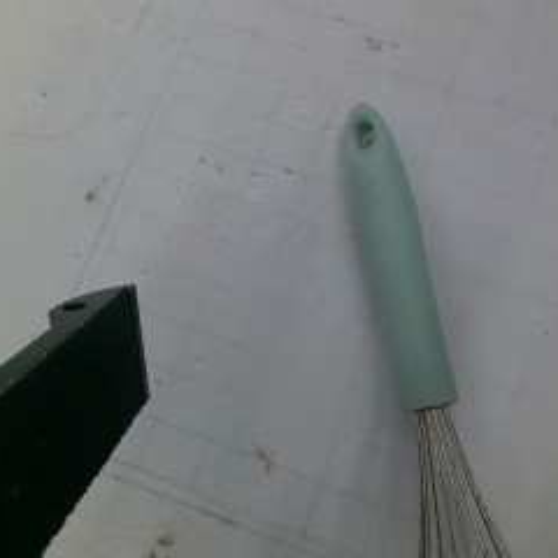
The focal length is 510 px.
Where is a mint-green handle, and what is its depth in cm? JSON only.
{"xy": [384, 208], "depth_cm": 19.6}
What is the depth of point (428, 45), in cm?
23.2
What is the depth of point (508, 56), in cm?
23.0
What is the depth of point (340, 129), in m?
0.226
